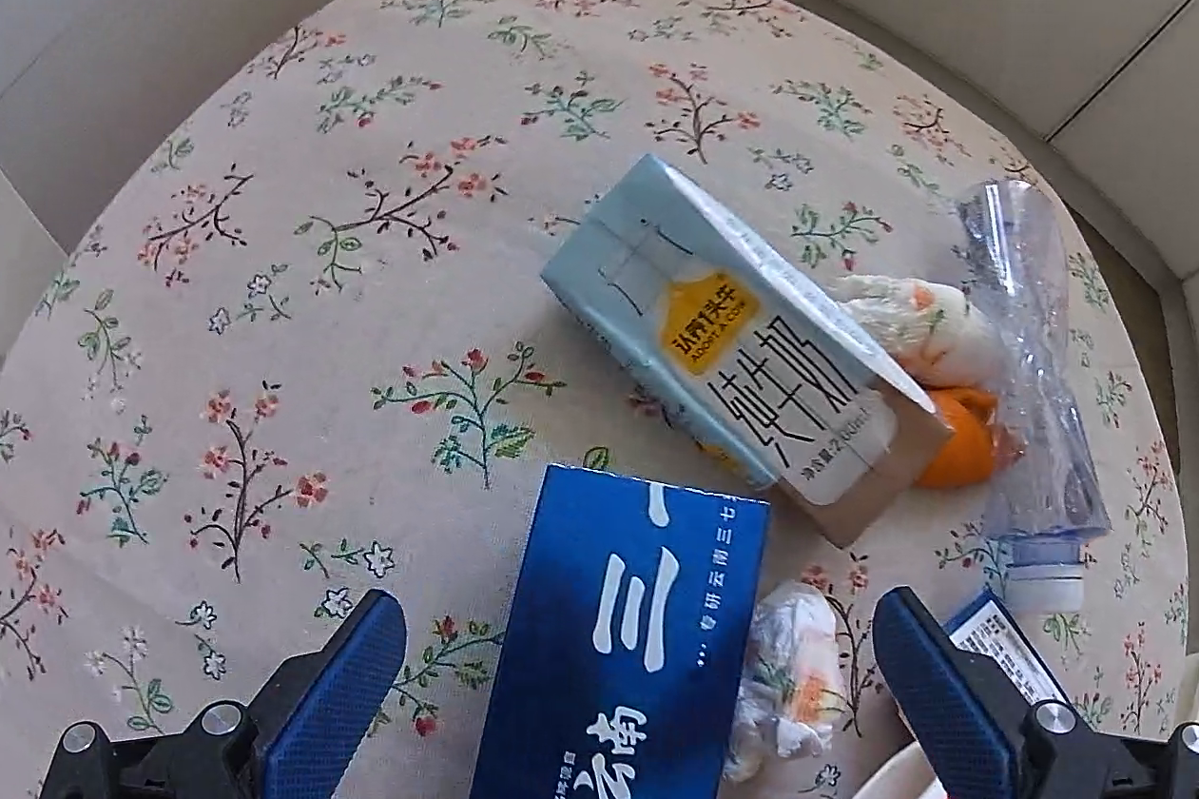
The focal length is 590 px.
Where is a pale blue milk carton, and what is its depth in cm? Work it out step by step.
Pixel: (720, 339)
Endpoints: (678, 422), (810, 282)
Size in the image = sqrt((810 - 678)**2 + (422 - 282)**2) = 192 px
Real size ~ 5.5 cm
Depth = focal length * real size / size in the image = 590 * 5.5 / 192 = 16.9 cm
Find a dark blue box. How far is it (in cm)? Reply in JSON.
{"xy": [620, 691], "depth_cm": 12.1}
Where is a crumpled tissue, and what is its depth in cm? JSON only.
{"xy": [786, 686], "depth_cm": 14.0}
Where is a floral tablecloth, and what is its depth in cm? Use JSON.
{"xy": [282, 348], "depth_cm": 16.2}
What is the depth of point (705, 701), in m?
0.124
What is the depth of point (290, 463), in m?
0.153
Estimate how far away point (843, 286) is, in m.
0.203
